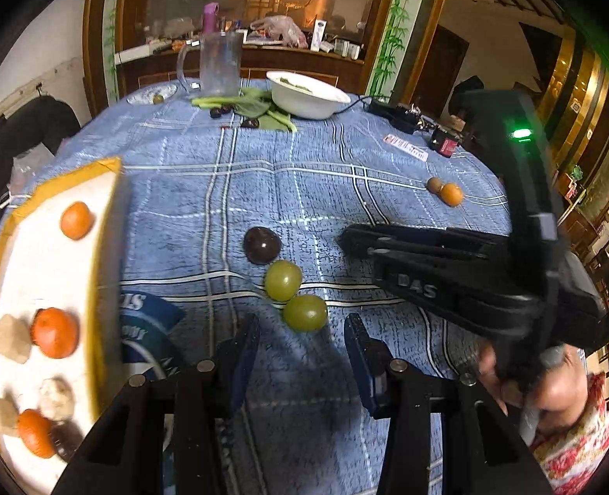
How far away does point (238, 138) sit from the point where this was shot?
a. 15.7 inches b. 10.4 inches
b.
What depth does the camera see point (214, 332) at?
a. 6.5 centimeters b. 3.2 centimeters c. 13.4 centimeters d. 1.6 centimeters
c.
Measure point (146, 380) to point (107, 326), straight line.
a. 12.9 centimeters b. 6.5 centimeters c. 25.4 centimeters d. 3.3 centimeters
b.
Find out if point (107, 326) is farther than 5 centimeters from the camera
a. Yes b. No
a.
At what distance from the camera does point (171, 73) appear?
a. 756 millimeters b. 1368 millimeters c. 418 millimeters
a.
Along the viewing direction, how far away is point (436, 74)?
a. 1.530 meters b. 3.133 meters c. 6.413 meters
b.
